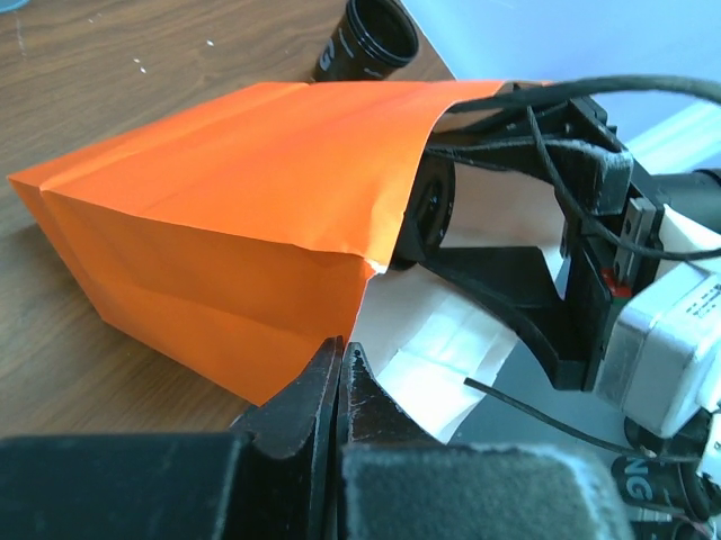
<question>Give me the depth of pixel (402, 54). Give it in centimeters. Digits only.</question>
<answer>48.5</answer>
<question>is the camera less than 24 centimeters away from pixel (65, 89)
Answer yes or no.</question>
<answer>No</answer>
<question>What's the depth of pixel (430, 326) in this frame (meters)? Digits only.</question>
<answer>0.260</answer>
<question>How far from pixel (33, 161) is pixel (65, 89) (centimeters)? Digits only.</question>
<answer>7.1</answer>
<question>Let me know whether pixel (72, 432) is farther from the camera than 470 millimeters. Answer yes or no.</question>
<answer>No</answer>
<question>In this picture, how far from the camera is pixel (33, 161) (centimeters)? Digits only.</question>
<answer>31.9</answer>
